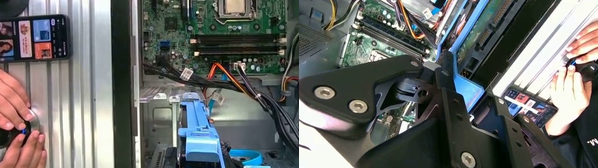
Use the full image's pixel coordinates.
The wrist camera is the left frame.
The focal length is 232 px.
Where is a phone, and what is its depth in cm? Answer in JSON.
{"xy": [33, 37], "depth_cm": 40.0}
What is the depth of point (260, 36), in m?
0.390
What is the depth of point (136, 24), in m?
0.245
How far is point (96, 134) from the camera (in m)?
0.419
